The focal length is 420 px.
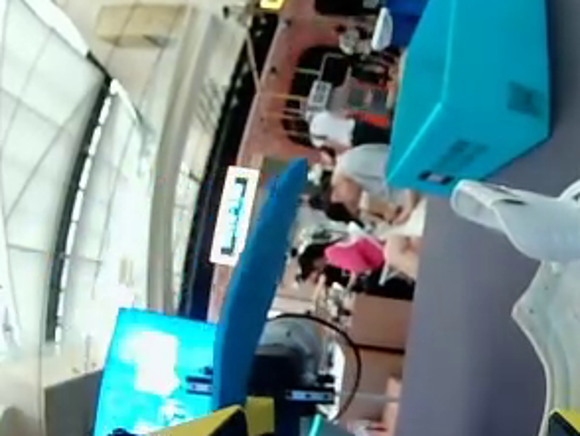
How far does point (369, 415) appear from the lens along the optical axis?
238.7cm

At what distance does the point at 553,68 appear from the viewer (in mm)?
423

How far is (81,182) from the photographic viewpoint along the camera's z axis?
5.642 meters

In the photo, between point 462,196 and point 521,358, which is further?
point 521,358

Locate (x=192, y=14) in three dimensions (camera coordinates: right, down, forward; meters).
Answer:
(-1.750, -3.262, 6.089)

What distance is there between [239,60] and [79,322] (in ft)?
16.436

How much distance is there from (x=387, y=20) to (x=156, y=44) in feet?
13.249

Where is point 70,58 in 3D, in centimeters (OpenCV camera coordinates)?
(-332.5, -232.4, 514.1)

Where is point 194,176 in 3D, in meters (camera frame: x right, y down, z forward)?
(-1.631, -0.706, 6.885)

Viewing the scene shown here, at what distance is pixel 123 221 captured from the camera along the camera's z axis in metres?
6.071

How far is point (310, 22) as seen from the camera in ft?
22.022

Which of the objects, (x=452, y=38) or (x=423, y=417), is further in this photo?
(x=423, y=417)

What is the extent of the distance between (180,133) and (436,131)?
6.113 metres

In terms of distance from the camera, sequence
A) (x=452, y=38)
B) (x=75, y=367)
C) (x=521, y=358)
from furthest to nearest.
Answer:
(x=75, y=367)
(x=452, y=38)
(x=521, y=358)

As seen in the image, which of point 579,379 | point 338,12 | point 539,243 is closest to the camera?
point 539,243

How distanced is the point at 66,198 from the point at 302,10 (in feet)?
15.416

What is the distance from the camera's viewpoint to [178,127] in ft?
20.168

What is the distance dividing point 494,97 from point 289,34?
7103 mm

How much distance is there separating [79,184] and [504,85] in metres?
6.227

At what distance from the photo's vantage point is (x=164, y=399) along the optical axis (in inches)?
58.15

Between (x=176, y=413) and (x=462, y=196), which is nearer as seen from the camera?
(x=462, y=196)

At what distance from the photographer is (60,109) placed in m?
5.125

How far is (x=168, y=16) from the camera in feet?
19.524
